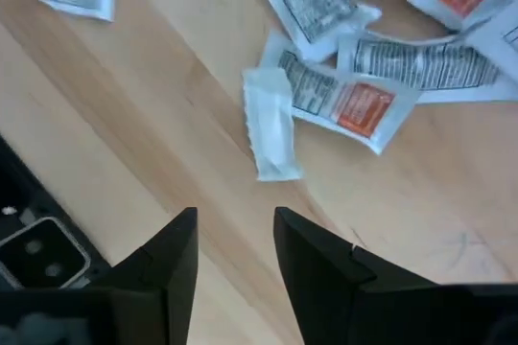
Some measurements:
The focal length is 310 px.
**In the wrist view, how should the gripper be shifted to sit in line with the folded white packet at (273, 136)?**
Right: 0.019 metres, up: 0.018 metres.

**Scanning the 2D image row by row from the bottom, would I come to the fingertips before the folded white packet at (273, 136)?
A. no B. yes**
B.

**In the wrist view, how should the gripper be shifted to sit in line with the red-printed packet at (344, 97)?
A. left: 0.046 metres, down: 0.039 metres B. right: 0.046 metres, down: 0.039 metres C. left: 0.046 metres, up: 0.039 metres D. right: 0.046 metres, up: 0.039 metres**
D.

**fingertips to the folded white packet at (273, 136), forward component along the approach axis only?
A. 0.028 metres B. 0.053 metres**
B.

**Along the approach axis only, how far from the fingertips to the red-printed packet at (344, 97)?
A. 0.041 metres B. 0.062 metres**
A.

